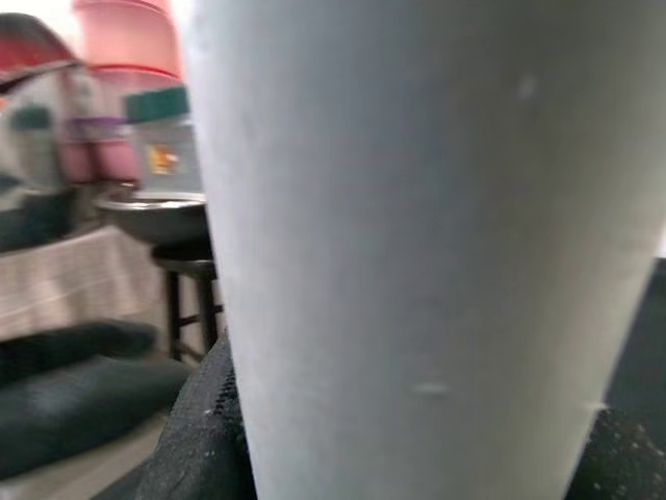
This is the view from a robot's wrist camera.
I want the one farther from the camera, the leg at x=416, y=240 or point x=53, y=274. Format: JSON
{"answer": "point x=53, y=274"}
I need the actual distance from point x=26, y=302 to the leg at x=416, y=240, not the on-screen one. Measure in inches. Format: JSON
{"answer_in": 38.6}
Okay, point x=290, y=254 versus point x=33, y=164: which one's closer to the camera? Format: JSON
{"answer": "point x=290, y=254"}
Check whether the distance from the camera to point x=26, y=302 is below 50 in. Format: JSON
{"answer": true}
